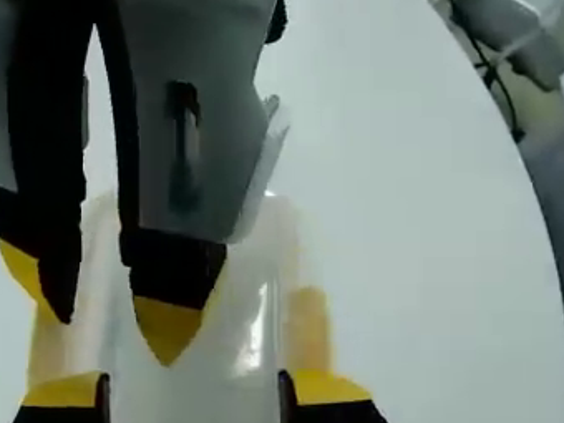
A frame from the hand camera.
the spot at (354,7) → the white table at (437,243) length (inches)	12.6
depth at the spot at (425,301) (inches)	9.0
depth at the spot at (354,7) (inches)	15.8
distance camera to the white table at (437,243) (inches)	9.8
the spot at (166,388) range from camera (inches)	7.3
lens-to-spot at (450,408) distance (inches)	7.6
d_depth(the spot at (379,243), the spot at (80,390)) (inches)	6.6
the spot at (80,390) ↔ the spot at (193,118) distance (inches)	3.1
